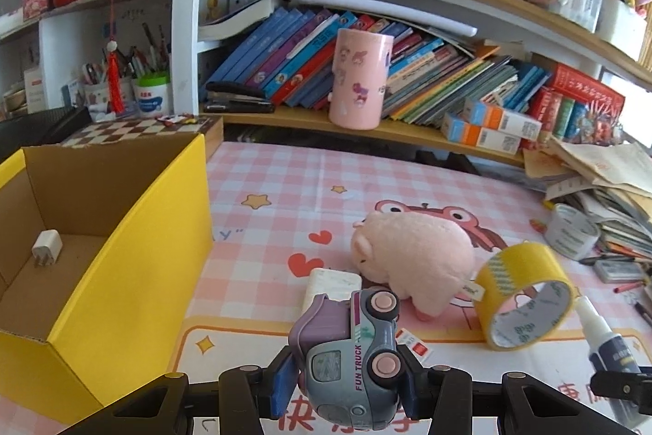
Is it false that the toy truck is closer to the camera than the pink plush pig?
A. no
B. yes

A.

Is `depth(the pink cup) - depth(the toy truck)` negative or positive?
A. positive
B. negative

A.

